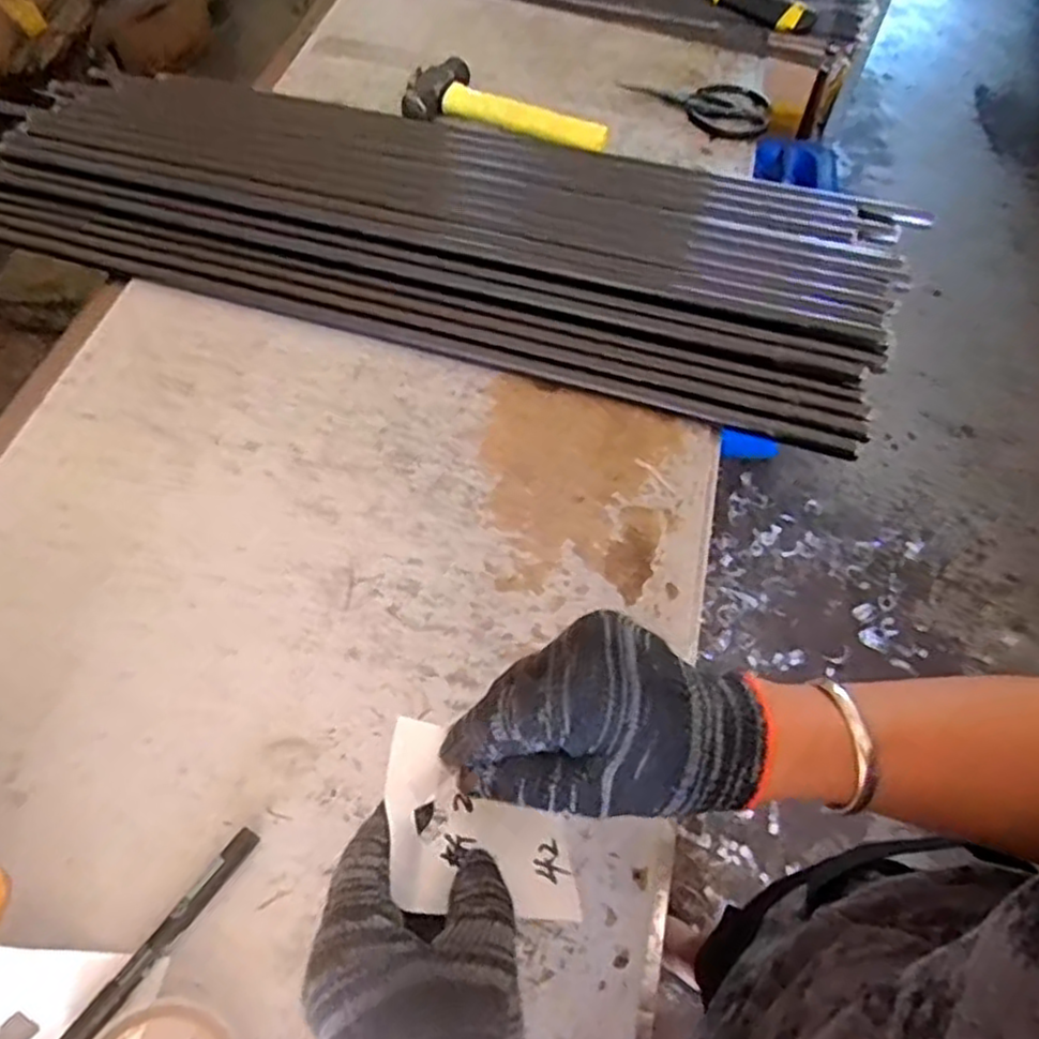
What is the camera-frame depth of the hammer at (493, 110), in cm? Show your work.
Opposite edges: (402, 94), (609, 131)
Physical size across the line of sight ≈ 24.4 cm
Size in the image = √((609 − 402)² + (131 − 94)²) = 210 px
Focal length ≈ 760 px
Distance = focal length × physical size / size in the image = 760 × 24.4 / 210 = 88.3 cm
